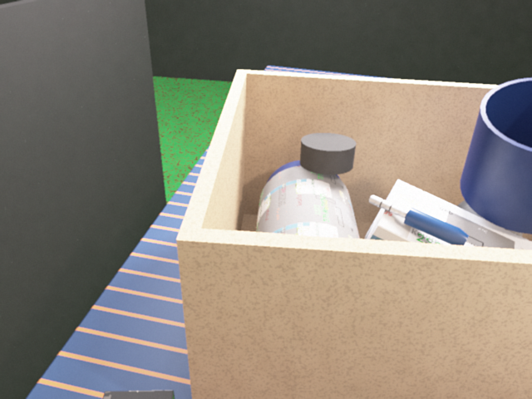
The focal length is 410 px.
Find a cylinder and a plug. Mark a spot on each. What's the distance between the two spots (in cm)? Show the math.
Cylinder: pixel (327, 153), depth ≈ 34.3 cm
Plug: pixel (425, 223), depth ≈ 28.3 cm
Gap in the image plane ≈ 8.0 cm
Depth gap = 34.3 - 28.3 = 6.0 cm
Straight-line distance = sqrt(gap in the image plane^2 + depth gap^2) = sqrt(8.0^2 + 6.0^2) = 10.0 cm
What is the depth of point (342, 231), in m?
0.296
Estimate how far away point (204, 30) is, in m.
2.861
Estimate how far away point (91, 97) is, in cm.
84.0
